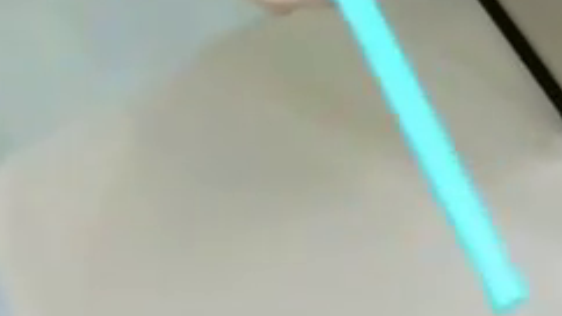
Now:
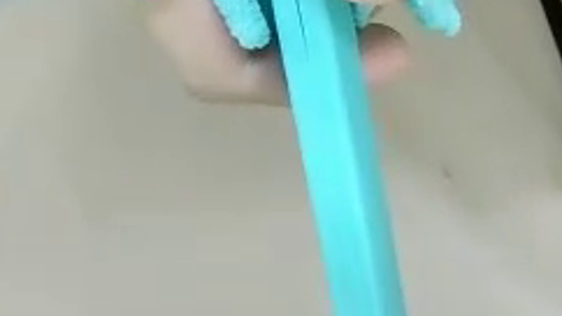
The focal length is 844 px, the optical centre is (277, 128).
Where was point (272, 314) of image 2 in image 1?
[346, 308]
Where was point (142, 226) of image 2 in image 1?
[224, 266]
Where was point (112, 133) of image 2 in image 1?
[184, 200]
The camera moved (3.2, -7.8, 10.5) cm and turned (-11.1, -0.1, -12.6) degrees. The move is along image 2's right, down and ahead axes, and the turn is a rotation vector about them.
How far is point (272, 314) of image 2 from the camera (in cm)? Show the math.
Match in image 1: (346, 308)
Lens distortion: small
With the camera's turn undone = (346, 308) rotated by (11.1, 0.1, 12.6) degrees = (324, 154)
Shift in y = 154 - 314 = -160 px
Pixels from centre = 154 - 128 = 26 px
Depth = (focal length * move down - pixels from centre * move ahead) / shift = (844 * (-7.8) - 26 * 10.5) / (-160) = (-6583.2 - 273) / (-160) = -6856.2 / (-160) = 42.9 cm
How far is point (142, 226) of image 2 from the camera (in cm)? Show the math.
Match in image 1: (224, 266)
Lens distortion: small
With the camera's turn undone = (224, 266) rotated by (11.1, 0.1, 12.6) degrees = (215, 88)
Shift in y = 88 - 226 = -138 px
Pixels from centre = 88 - 128 = -40 px
Depth = (focal length * move down - pixels from centre * move ahead) / shift = (844 * (-7.8) - (-40) * 10.5) / (-138) = (-6583.2 - (-420)) / (-138) = -6163.2 / (-138) = 44.7 cm
